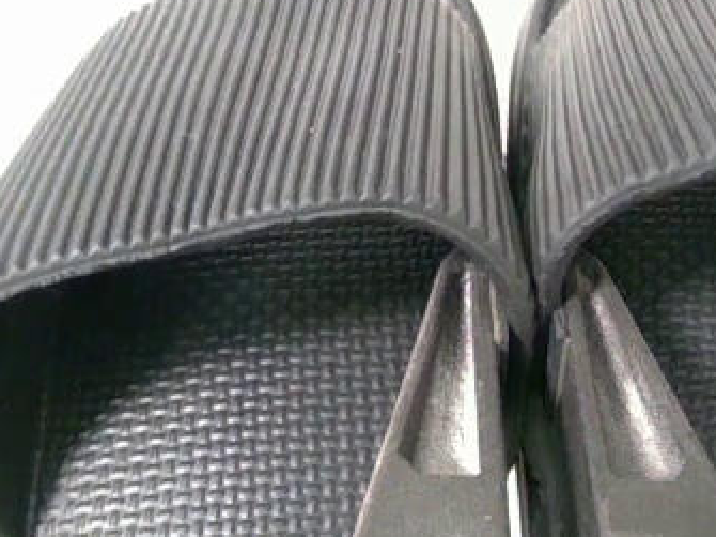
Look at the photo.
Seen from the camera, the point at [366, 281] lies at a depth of 135 mm.
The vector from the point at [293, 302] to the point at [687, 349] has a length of 73 mm.
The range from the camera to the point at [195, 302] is 140 mm.
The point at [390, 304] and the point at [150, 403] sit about 46 mm from each other.
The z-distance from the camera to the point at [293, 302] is 136 mm.
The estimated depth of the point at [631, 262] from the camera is 124 mm.
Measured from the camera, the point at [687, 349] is 117 mm away.
